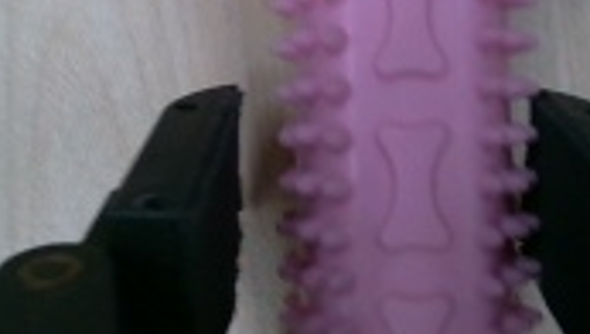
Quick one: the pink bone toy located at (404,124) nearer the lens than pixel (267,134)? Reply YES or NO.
YES.

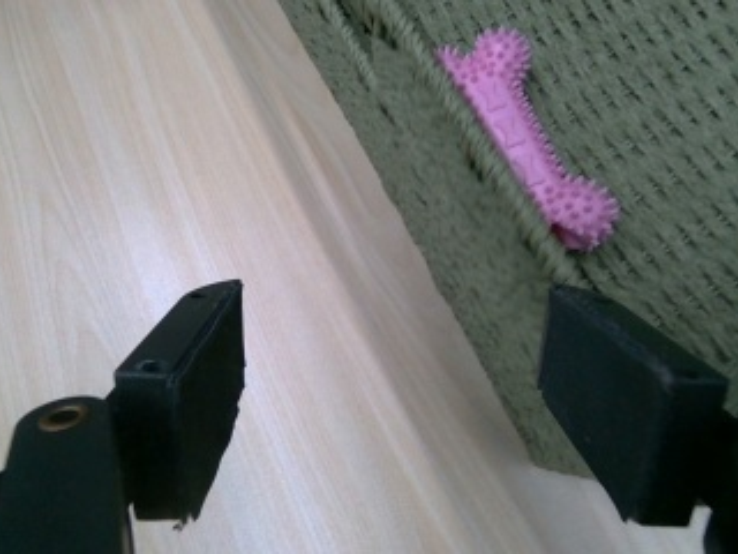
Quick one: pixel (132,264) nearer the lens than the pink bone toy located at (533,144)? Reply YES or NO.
NO.

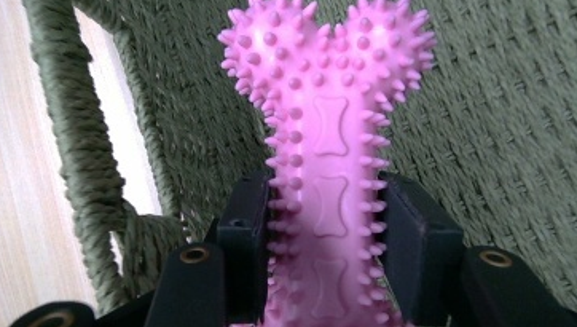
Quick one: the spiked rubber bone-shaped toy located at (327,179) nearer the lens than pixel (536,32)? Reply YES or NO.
YES.

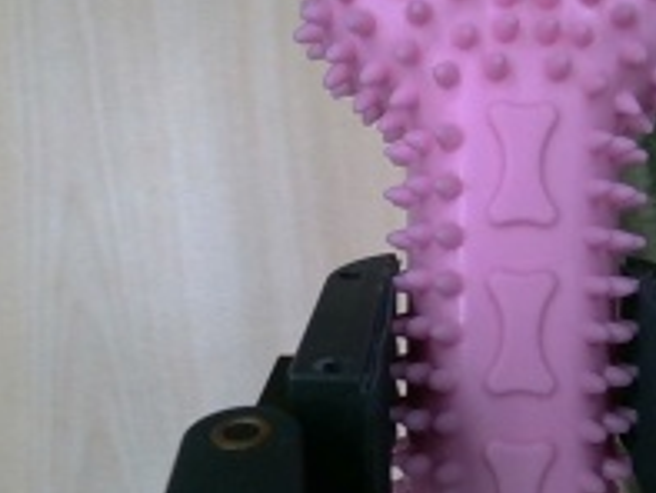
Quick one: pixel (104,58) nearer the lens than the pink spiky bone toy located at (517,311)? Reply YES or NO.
NO.

